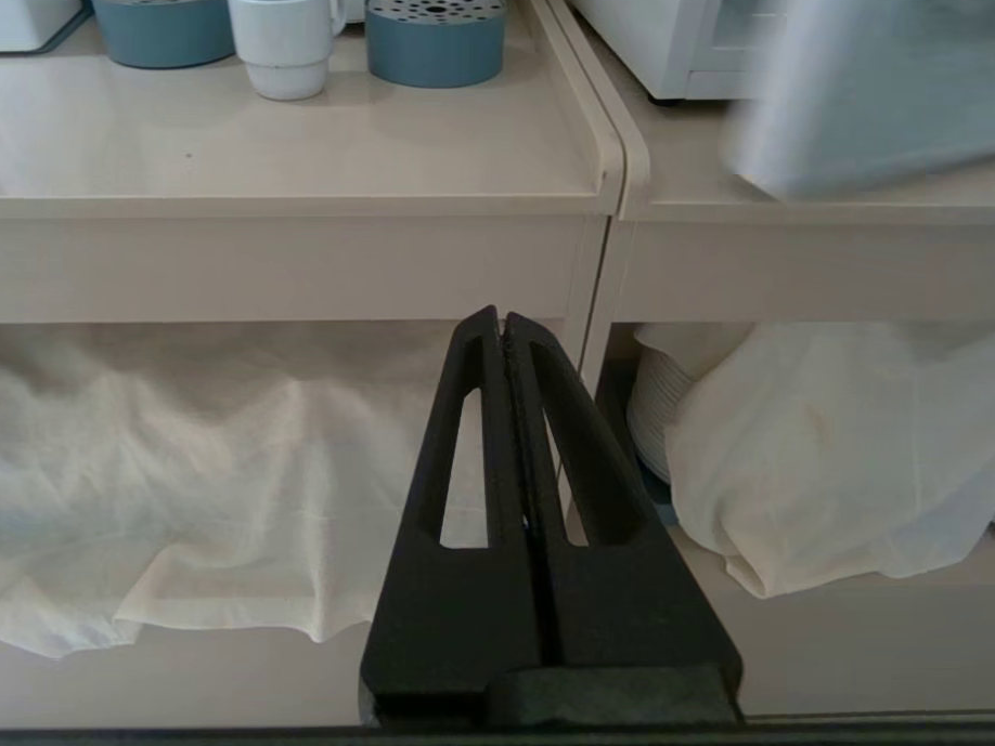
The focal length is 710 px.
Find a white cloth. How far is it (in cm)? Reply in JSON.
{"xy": [139, 476], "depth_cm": 73.9}
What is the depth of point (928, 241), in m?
0.471
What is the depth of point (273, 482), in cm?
72.8
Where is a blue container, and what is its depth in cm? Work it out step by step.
Pixel: (437, 24)
Endpoints: (366, 35), (503, 35)
Span in the image = 503 - 366 = 137 px
True span ≈ 10.9 cm
Depth = focal length * true span / span in the image = 710 * 10.9 / 137 = 56.5 cm
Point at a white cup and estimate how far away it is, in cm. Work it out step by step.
Pixel: (288, 16)
Endpoints: (235, 44), (341, 31)
Span in the image = sqrt((341 - 235)^2 + (44 - 31)^2) = 107 px
True span ≈ 7.9 cm
Depth = focal length * true span / span in the image = 710 * 7.9 / 107 = 52.4 cm
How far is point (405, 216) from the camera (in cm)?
44.6
